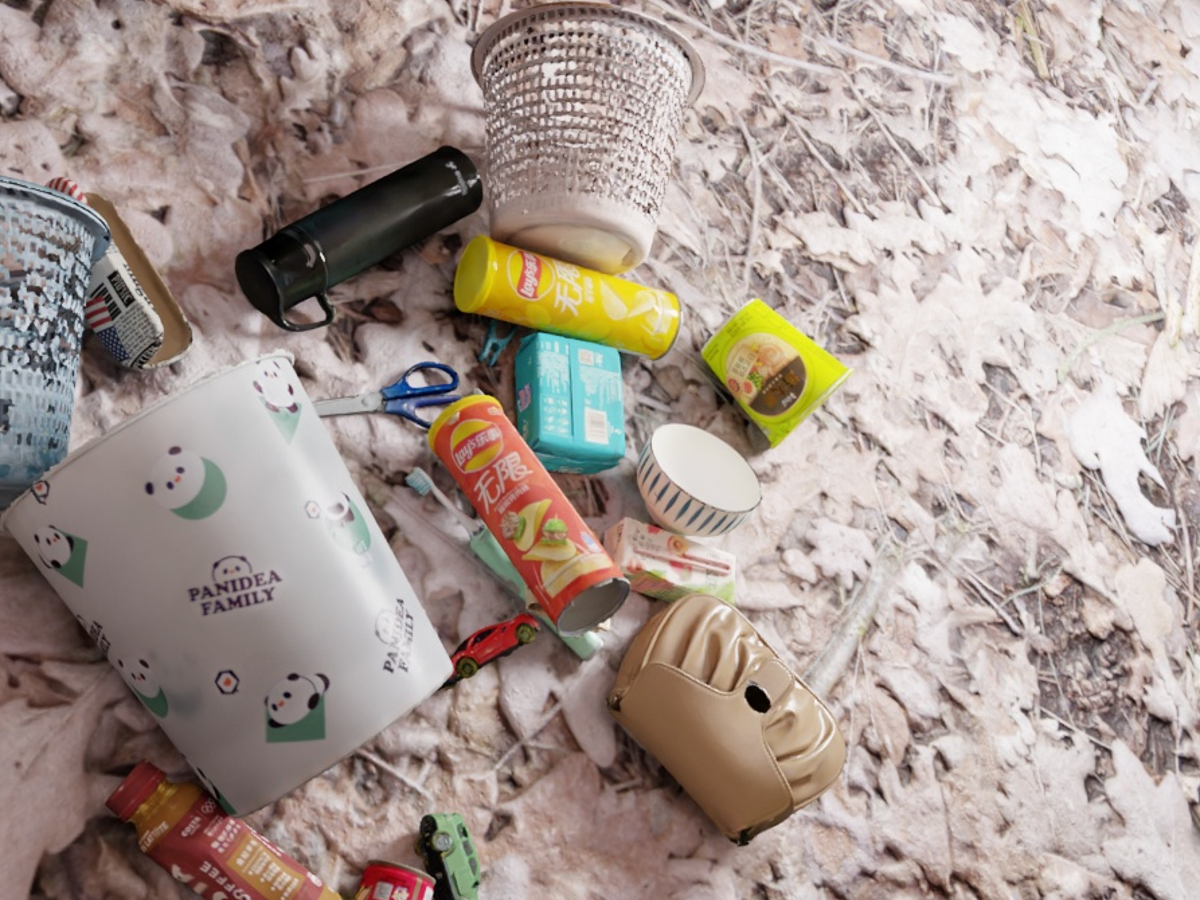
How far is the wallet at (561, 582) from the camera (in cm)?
106.1
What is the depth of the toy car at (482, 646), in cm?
100.1
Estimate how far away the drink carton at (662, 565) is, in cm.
111.6
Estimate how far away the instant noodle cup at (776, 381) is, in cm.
123.0
